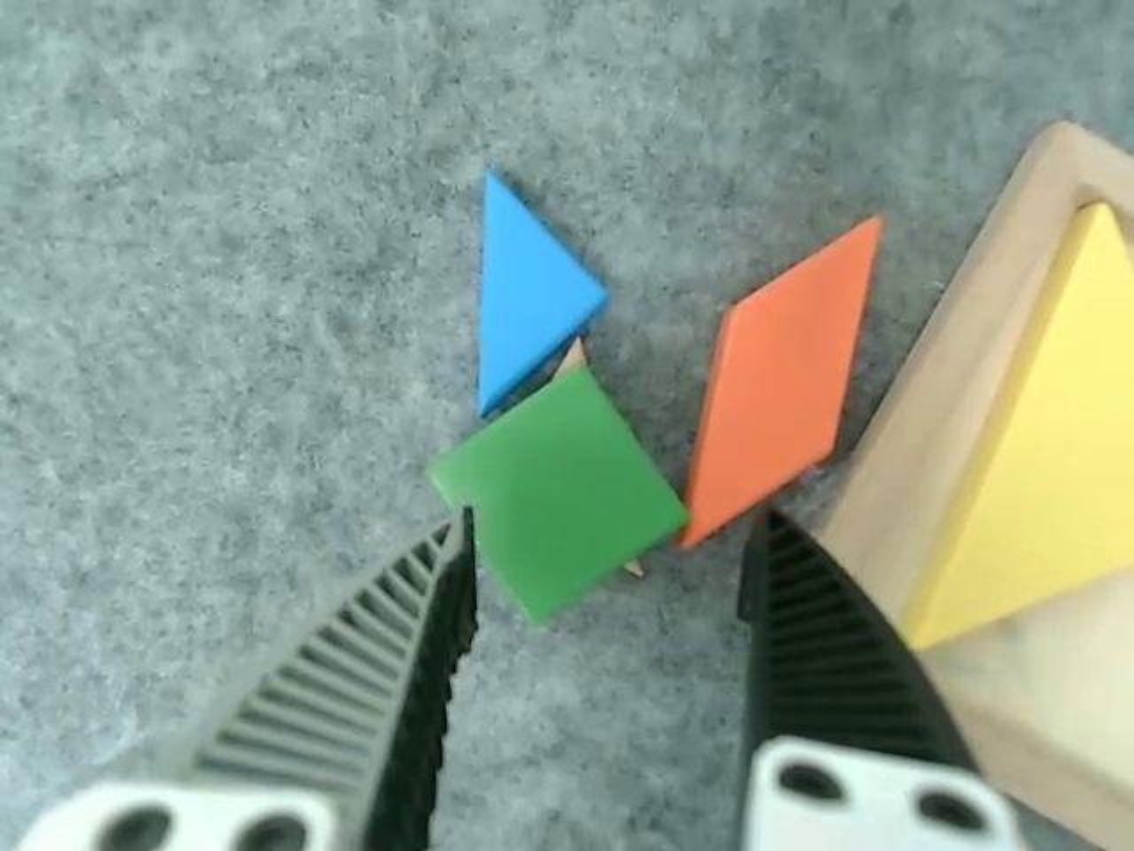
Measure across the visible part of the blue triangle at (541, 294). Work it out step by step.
Physical size: about 2.2 cm
Edges: (480, 293), (606, 297)
Size in pixels = sqrt((606 - 480)^2 + (297 - 293)^2) = 126 px
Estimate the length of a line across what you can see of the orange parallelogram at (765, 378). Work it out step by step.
Physical size: about 2.4 cm
Edges: (713, 367), (846, 396)
Size in pixels = sqrt((846 - 713)^2 + (396 - 367)^2) = 136 px
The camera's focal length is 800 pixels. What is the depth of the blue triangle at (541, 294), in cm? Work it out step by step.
Depth = focal length * physical size / size in pixels = 800 * 2.2 / 126 = 14.0 cm
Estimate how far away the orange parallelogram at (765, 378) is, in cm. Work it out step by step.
Depth = focal length * physical size / size in pixels = 800 * 2.4 / 136 = 14.1 cm
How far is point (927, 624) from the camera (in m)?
0.145
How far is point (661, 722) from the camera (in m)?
0.150
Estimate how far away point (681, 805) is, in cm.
15.1
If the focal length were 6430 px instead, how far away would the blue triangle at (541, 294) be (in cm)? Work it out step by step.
Depth = focal length * physical size / size in pixels = 6430 * 2.2 / 126 = 112.3 cm
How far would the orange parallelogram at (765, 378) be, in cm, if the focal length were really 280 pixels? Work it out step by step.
Depth = focal length * physical size / size in pixels = 280 * 2.4 / 136 = 4.9 cm
